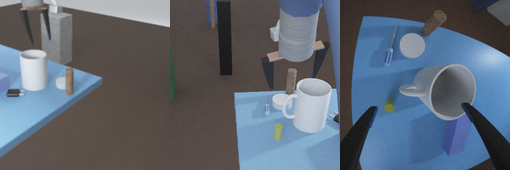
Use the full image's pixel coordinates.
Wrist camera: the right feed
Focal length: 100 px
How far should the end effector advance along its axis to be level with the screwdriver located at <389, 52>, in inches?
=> 5.3 inches
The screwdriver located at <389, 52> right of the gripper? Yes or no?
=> no
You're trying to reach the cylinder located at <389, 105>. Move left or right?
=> left
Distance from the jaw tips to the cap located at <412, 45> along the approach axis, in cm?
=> 14.4 centimeters
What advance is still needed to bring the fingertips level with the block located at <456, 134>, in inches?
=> 2.3 inches
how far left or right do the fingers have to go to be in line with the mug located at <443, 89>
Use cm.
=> right by 7.6 centimeters
